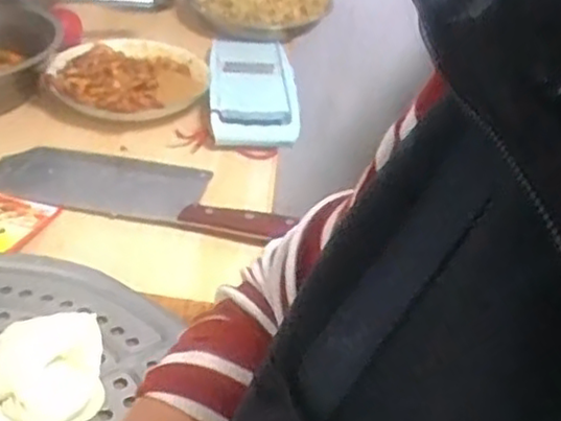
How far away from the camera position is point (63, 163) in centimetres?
78.6

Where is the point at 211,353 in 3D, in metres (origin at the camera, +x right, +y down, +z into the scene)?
(-0.033, 0.068, 0.345)

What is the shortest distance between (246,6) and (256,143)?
318 mm

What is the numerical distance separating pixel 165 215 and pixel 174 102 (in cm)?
19.6

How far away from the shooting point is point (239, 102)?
0.867 m

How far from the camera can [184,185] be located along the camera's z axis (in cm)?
75.6

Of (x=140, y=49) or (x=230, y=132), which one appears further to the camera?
(x=140, y=49)

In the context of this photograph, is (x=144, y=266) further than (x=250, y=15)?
No

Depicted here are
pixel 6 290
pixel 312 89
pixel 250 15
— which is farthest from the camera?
pixel 312 89

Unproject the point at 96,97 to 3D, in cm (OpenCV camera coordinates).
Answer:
(-21.8, -13.3, 86.7)

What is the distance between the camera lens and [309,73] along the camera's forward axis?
1264 millimetres

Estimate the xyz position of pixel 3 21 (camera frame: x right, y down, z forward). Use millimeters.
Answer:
(-377, -257, 1000)

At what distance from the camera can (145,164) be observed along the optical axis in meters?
0.792

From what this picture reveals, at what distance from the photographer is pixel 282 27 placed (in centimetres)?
105.3

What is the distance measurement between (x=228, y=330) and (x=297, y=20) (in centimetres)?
79.9

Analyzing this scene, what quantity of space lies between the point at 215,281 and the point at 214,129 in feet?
0.696

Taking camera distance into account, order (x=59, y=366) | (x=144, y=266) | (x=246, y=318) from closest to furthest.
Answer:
(x=246, y=318)
(x=59, y=366)
(x=144, y=266)

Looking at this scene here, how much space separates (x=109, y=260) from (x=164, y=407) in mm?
368

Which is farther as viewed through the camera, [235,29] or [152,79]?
[235,29]

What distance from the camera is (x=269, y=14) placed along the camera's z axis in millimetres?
1058

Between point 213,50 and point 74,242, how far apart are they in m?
0.412

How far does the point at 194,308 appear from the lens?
1.916 feet

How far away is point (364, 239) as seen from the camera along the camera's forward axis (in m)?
0.245
